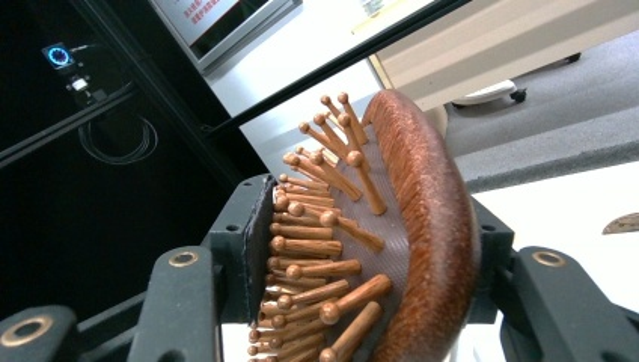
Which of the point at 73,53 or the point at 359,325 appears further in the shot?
the point at 73,53

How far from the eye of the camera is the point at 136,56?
1.243 meters

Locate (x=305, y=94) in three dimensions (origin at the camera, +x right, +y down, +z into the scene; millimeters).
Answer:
(-58, -373, 1413)

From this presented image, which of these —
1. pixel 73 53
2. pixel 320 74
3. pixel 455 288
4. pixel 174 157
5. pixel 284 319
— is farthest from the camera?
pixel 174 157

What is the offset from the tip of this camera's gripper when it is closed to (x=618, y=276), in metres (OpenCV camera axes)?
(0.169, 0.050, 0.081)

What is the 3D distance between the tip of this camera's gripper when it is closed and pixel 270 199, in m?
0.025

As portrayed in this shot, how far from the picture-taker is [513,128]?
55.83 inches

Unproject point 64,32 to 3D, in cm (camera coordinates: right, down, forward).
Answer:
(-91.8, -53.5, 117.1)

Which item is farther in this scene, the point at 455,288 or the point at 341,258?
the point at 341,258

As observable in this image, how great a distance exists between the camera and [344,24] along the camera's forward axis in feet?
3.807

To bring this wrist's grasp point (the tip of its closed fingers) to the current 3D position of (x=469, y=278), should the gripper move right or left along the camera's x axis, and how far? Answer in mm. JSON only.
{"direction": "right", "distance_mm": 20}

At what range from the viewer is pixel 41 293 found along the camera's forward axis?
1029mm

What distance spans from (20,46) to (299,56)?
36.92 inches

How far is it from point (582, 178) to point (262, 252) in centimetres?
31.7

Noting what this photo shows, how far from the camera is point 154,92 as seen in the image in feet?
4.231

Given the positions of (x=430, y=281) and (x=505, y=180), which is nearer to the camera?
(x=430, y=281)

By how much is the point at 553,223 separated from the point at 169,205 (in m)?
1.381

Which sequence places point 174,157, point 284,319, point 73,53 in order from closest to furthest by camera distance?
point 284,319, point 73,53, point 174,157

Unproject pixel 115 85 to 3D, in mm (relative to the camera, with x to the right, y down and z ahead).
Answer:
(-790, -371, 1263)

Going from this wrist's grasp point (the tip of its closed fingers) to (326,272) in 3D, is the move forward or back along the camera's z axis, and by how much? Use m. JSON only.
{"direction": "back", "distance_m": 0.023}

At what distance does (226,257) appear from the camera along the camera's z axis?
0.081 m

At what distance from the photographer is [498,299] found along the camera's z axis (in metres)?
0.078

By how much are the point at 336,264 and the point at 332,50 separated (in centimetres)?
124.7

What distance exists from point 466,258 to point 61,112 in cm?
145.9

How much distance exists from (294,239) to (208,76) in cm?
158.3

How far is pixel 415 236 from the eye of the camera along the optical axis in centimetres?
6.8

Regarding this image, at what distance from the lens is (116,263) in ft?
3.962
